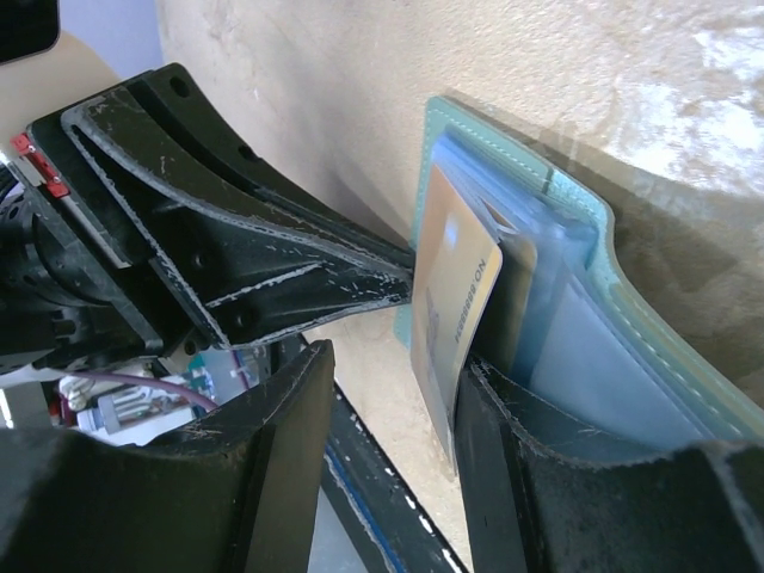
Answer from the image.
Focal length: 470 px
<question>As pictured, are the gripper fingers to the right or the left of the light teal card holder at [728, 412]?
Options: right | left</question>
<answer>left</answer>
<question>Name the horizontal side of the orange-gold credit card at [457, 269], as seen in the picture, where the gripper is.
Options: left | right</question>
<answer>left</answer>
<question>Toward the orange-gold credit card at [457, 269] in the image: is the light teal card holder at [728, 412] moved up or down?
Options: up | down</question>
<answer>up</answer>
<question>which direction in depth does the orange-gold credit card at [457, 269] travel to get to the light teal card holder at [728, 412]: farther from the camera or closer to it?
Options: closer | farther</question>
<answer>closer</answer>
